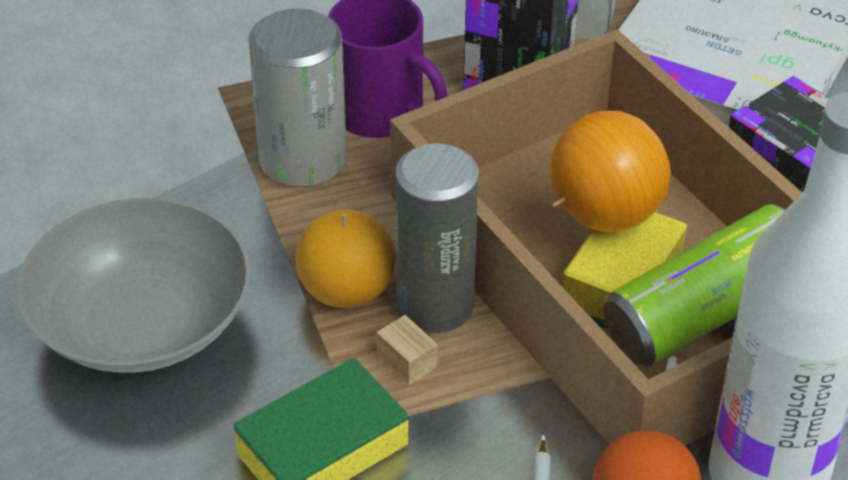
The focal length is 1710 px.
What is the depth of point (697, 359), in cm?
105.7
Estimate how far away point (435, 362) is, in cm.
114.5
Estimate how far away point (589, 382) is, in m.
1.095
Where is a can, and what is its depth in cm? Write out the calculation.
Location: (685, 293)
Edge pixels: (686, 250), (726, 322)
Size in the image = sqrt((726 - 686)^2 + (322 - 250)^2) = 82 px
Actual size ≈ 5.2 cm
Depth = focal length * actual size / size in the image = 1710 * 5.2 / 82 = 108.4 cm
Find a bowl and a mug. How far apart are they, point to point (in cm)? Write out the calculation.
Bowl: at (133, 283), depth ≈ 120.0 cm
Mug: at (384, 69), depth ≈ 126.8 cm
Offset in the image plane ≈ 23.5 cm
Depth offset = 126.8 - 120.0 = 6.8 cm
Total distance = sqrt(offset in the image plane^2 + depth offset^2) = sqrt(23.5^2 + 6.8^2) = 24.5 cm
